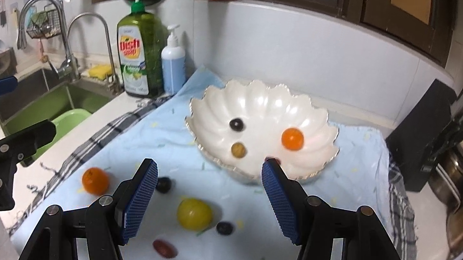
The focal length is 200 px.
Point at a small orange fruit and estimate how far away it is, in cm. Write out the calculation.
Pixel: (292, 138)
Endpoints: (292, 127), (292, 151)
Apparent size = 151 - 127 = 24 px
Physical size ~ 4.4 cm
Distance = focal length * physical size / apparent size = 200 * 4.4 / 24 = 36.7 cm
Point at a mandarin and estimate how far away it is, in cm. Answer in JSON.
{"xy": [95, 180], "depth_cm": 24.8}
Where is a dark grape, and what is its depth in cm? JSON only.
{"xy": [236, 124], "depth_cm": 38.6}
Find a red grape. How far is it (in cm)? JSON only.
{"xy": [165, 248], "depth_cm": 19.3}
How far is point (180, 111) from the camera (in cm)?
46.0
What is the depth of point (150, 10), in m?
0.48
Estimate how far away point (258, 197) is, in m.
0.27
